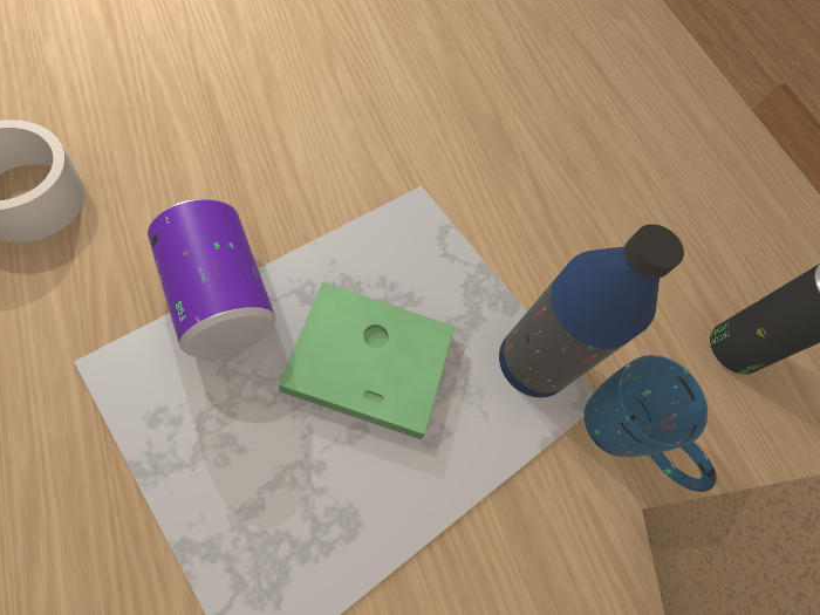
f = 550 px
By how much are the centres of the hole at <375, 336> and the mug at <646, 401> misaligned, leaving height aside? ~9 in.
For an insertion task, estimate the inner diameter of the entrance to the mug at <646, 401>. ~3 in.
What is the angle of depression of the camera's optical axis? ~63 deg.
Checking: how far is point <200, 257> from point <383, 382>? ~7 in.
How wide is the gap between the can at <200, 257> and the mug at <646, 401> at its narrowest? ~11 in.
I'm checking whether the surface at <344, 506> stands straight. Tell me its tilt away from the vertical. ~90 deg.
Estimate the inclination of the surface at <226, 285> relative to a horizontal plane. ~13 deg.
